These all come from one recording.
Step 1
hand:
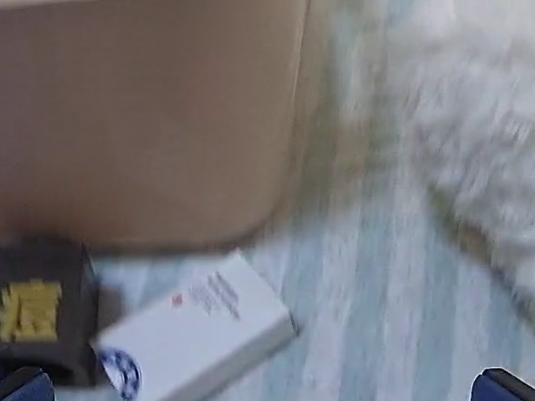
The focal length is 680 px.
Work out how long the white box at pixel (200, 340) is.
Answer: 5.2 cm
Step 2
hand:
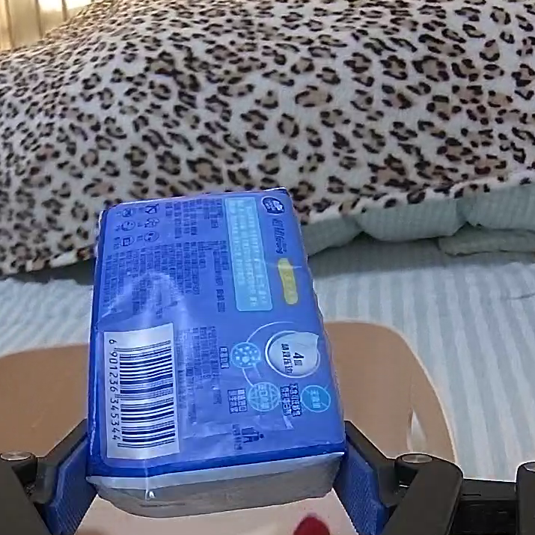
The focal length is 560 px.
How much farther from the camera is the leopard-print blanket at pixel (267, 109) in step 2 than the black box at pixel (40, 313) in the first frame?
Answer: 43.1 cm
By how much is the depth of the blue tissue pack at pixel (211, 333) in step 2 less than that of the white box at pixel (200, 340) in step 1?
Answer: 8.2 cm
